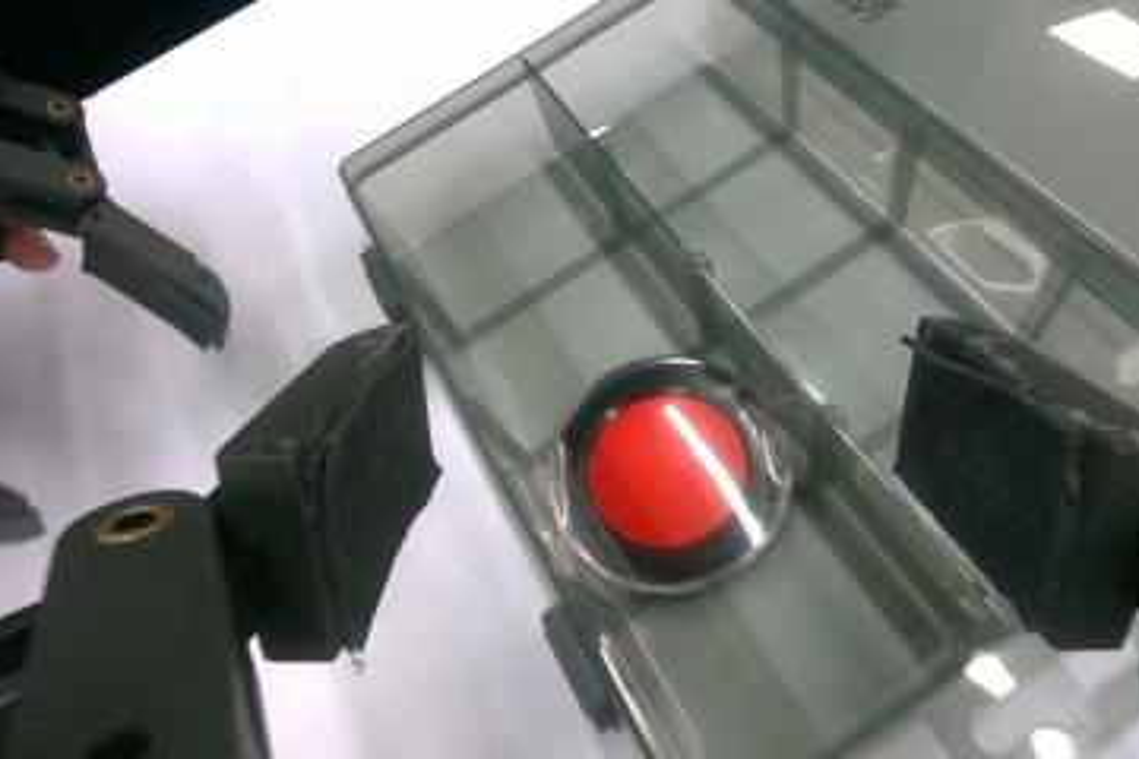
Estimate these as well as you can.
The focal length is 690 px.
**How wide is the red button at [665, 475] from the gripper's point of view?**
3.9 cm.

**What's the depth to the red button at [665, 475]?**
17.2 cm.

